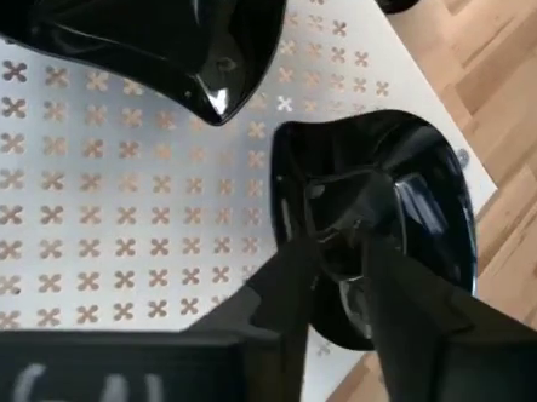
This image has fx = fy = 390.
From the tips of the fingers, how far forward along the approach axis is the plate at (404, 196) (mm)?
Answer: Approx. 31 mm.
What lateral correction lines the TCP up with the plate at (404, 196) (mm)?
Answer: Roughly 23 mm to the right.
